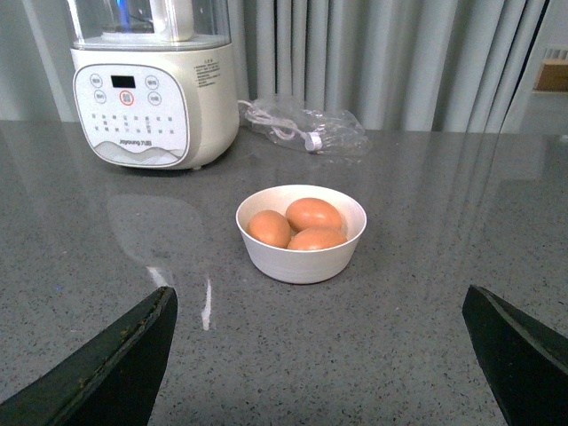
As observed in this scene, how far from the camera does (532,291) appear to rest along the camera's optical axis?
0.306 meters

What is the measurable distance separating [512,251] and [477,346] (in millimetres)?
318

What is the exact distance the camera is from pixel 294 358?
24.6 cm

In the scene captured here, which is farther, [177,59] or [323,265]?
[177,59]

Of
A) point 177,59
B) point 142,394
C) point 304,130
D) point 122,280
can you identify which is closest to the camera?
point 142,394

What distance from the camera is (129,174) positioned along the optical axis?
513 mm

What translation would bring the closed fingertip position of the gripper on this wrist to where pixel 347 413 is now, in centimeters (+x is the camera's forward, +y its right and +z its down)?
(11.3, 3.0, 9.6)

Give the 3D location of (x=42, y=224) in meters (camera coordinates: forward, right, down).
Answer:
(0.395, -0.274, 0.007)

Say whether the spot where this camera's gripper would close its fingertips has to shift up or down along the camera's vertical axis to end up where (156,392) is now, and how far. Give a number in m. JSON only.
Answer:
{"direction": "down", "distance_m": 0.023}

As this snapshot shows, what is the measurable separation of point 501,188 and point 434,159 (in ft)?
0.403

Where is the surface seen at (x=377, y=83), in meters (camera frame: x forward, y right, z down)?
(0.681, 0.180, -0.259)

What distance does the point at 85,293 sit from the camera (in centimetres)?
30.0

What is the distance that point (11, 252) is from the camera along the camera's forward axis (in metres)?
0.348

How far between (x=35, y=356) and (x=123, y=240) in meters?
0.144

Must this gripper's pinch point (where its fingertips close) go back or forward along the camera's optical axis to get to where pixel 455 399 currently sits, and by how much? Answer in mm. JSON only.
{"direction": "forward", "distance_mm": 120}

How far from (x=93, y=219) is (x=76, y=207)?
0.153 feet

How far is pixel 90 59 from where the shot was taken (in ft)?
1.397

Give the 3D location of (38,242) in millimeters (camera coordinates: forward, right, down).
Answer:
(364, -256, 26)

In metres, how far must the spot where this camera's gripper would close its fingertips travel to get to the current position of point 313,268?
0.192

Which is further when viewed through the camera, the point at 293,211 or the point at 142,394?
the point at 293,211

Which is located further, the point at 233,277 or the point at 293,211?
the point at 293,211

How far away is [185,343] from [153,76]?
32.0cm

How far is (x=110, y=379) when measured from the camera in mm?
70

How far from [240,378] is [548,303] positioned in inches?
10.23

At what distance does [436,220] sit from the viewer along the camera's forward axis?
40.8 centimetres

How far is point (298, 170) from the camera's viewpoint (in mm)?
531

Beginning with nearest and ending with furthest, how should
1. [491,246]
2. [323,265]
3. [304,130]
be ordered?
[323,265] → [491,246] → [304,130]
